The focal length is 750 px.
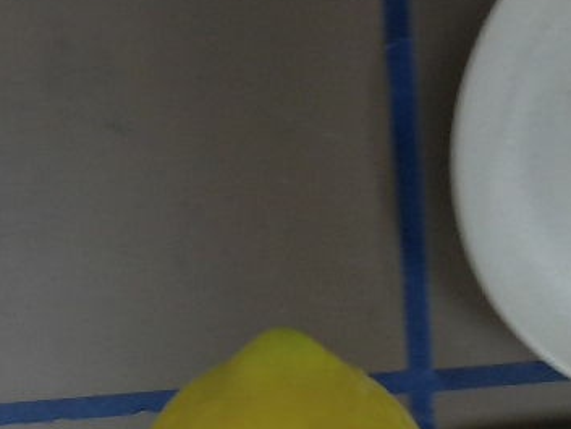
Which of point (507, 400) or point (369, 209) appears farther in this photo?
point (507, 400)

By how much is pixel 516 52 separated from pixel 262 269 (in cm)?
12.3

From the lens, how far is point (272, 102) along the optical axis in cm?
28.5

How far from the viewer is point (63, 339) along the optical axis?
11.80 inches

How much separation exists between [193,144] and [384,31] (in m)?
0.082

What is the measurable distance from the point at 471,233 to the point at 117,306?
14.0cm

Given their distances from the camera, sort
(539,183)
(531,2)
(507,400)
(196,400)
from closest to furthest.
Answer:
(196,400) < (531,2) < (539,183) < (507,400)

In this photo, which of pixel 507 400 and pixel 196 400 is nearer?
pixel 196 400

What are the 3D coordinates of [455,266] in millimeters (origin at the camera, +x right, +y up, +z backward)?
(67, -21, -303)

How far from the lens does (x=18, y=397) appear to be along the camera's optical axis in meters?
0.304

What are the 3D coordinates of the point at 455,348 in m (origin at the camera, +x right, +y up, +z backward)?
(0.069, -0.055, -0.311)

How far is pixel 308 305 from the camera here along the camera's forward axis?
0.303 meters

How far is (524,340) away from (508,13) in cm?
11.7

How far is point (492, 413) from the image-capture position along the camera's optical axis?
318 mm

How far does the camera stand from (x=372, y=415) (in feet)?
0.450

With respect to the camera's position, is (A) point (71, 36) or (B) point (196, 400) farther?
(A) point (71, 36)

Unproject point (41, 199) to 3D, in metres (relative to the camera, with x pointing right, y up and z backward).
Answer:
(-0.096, 0.006, -0.287)

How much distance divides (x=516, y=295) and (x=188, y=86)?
0.482ft

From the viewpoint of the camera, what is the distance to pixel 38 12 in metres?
0.272

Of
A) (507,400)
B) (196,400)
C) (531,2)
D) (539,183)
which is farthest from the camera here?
(507,400)

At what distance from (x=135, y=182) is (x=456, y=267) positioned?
132mm

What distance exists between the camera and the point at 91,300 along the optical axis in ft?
0.974

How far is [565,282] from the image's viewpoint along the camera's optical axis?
30.1cm
